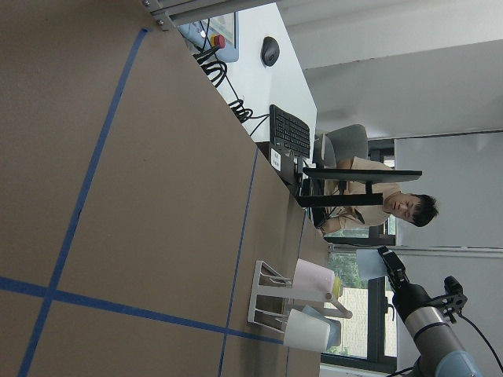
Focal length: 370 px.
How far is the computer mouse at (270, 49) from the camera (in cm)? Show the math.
True span ~ 8.9 cm
Edge pixels: (268, 65), (272, 38)
Span in the image = sqrt((272 - 268)**2 + (65 - 38)**2) = 27 px
Depth = focal length * true span / span in the image = 370 * 8.9 / 27 = 122.0 cm
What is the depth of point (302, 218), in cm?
114.8
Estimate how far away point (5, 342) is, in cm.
31.2
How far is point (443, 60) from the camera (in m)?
2.109
